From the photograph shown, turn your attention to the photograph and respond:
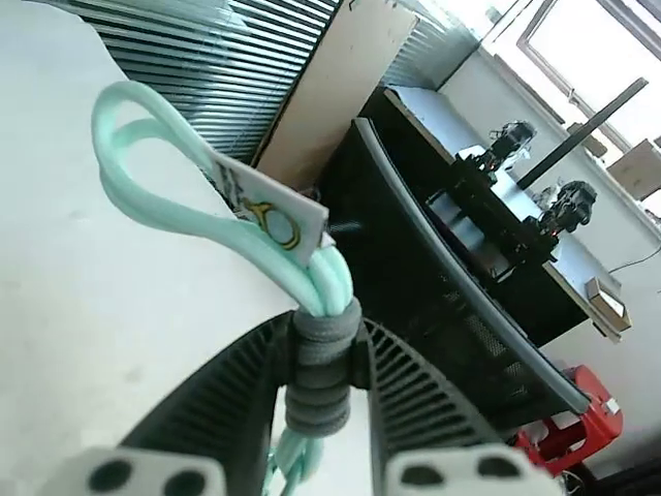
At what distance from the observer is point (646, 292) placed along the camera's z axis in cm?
181.2

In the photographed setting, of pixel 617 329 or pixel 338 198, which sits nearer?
pixel 338 198

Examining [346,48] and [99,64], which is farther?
[346,48]

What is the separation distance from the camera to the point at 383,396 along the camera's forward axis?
9.8 centimetres

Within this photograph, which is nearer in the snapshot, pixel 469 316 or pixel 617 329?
pixel 469 316

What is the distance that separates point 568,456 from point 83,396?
2001 millimetres

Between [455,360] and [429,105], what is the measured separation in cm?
131.7

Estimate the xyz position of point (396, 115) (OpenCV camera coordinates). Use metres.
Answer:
(0.191, -0.455, 1.591)

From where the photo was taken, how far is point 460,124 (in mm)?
1867

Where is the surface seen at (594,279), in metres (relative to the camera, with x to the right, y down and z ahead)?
(0.867, 0.106, 1.594)

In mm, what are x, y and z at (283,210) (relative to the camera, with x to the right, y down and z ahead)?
(-13, -9, 110)

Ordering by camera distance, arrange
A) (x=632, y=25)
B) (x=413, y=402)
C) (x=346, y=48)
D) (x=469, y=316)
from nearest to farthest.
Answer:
(x=413, y=402), (x=469, y=316), (x=346, y=48), (x=632, y=25)

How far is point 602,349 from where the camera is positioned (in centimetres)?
195.1

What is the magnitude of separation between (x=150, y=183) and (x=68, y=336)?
24.0 centimetres

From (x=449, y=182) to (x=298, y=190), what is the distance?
57.8 cm

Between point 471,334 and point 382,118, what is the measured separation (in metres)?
1.171

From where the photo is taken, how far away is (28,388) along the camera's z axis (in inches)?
14.28

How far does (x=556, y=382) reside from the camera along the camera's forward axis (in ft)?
1.759

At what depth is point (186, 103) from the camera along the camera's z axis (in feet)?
3.513

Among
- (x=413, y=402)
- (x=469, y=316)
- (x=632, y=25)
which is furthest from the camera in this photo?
(x=632, y=25)

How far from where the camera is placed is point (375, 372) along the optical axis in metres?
0.107

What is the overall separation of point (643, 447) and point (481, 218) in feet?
4.680

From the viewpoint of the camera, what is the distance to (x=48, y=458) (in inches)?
13.44
